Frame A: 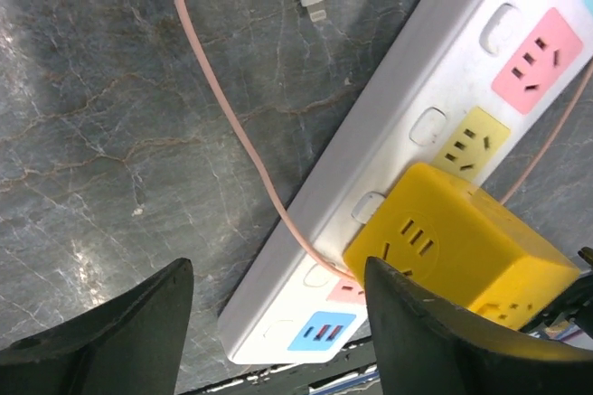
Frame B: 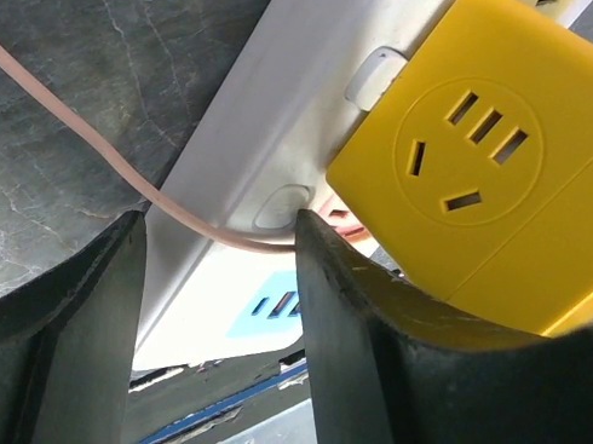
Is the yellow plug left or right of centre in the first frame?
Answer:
Right
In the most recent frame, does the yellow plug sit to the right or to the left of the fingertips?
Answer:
Right
